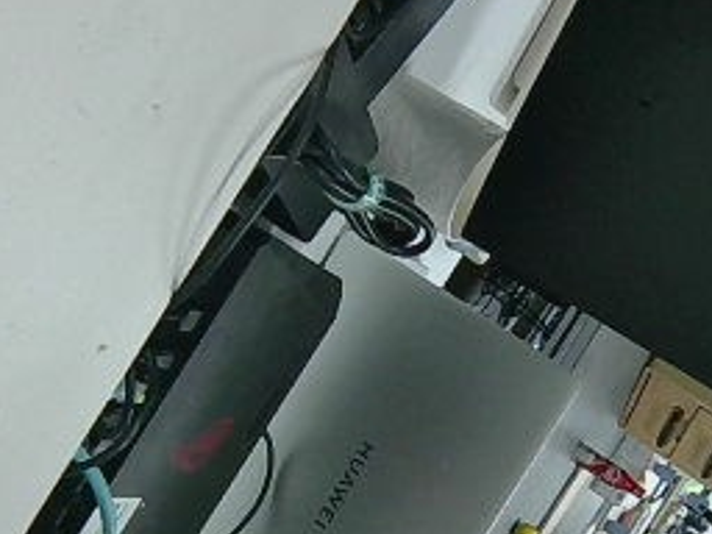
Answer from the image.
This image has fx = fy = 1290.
sensor-to-surface at <151, 424> distance (cm): 72.4
the surface at <396, 279> camera depth (cm): 92.8
the surface at <151, 424> / the surface at <396, 279> distance (cm): 26.1
the surface at <443, 120> depth from viewpoint (cm): 86.0
